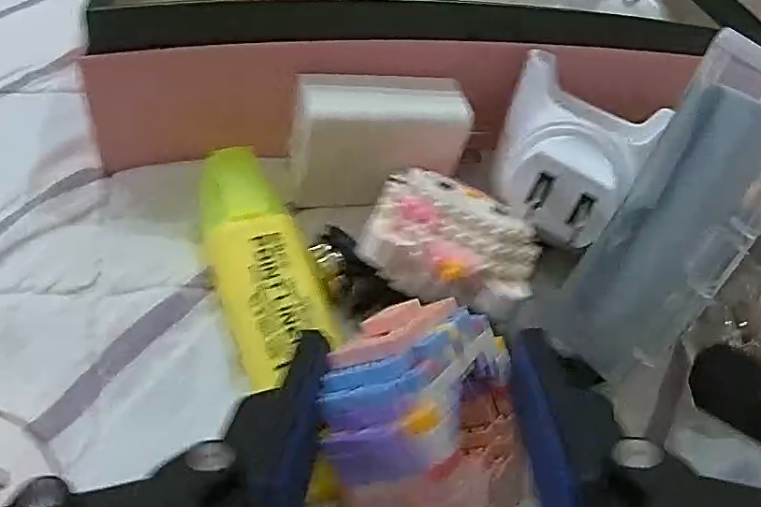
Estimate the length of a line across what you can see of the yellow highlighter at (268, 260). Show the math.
Real size ≈ 2.5 cm
Endpoints: (214, 280), (305, 247)
Size in the image = √((305 − 214)² + (280 − 247)²) = 97 px
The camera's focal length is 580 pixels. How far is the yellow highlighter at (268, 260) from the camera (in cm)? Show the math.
Distance from the camera = focal length × real size ÷ size in the image = 580 × 2.5 ÷ 97 = 14.9 cm
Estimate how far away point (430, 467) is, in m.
0.092
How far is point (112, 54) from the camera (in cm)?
14.3
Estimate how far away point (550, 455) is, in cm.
8.3
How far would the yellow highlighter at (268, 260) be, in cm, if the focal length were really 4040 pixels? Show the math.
Distance from the camera = focal length × real size ÷ size in the image = 4040 × 2.5 ÷ 97 = 104.1 cm
